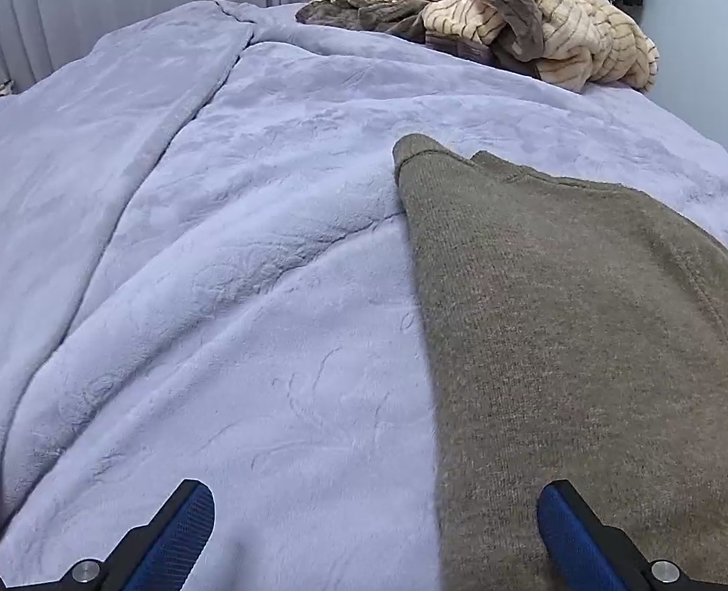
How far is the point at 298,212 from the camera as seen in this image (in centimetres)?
23.6

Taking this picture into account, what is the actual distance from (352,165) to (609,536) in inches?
9.90

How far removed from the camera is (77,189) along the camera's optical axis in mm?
284

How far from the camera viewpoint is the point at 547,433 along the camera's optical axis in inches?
4.84

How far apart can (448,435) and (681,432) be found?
0.090 meters

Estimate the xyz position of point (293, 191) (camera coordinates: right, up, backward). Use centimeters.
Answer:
(-4.4, 6.6, -25.4)

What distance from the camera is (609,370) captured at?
132 millimetres

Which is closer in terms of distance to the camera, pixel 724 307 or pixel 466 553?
pixel 466 553

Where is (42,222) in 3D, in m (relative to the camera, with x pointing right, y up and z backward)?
(-0.255, 0.072, -0.257)

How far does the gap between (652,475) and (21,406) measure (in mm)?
270

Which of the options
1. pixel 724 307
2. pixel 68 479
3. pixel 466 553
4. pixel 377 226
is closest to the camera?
pixel 466 553

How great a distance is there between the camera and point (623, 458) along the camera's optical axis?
0.111 metres

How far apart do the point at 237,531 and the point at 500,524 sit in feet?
0.300

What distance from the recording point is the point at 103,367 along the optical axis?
168 mm

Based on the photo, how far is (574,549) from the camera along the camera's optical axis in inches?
3.01

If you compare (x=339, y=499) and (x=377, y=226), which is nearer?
(x=339, y=499)

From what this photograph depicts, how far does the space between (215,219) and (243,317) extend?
85 mm

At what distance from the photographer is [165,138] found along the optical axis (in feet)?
1.099

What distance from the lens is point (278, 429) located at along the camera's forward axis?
0.156 meters

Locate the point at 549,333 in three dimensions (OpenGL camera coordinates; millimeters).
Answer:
(69, -12, -145)

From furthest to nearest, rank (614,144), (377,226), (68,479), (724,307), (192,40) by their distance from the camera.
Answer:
(192,40) → (614,144) → (377,226) → (724,307) → (68,479)

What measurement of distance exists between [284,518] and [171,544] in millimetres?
60

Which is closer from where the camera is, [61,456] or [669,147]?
[61,456]
